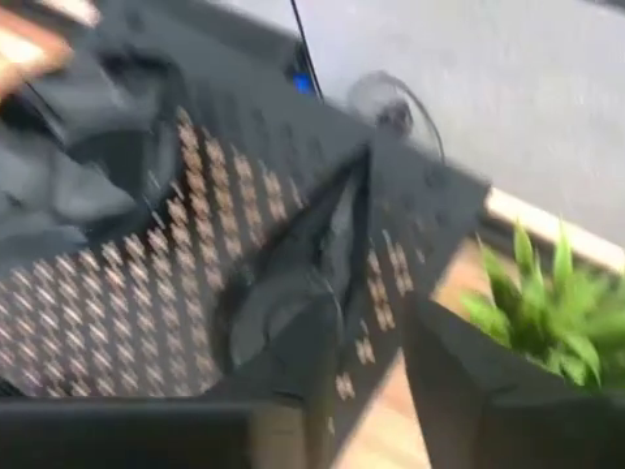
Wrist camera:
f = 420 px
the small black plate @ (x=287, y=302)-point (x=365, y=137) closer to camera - the small black plate @ (x=287, y=302)
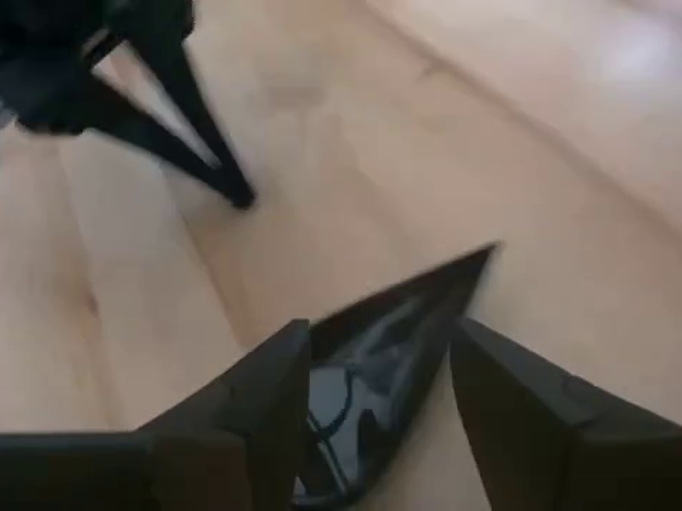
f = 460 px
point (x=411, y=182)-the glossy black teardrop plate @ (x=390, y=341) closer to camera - the glossy black teardrop plate @ (x=390, y=341)
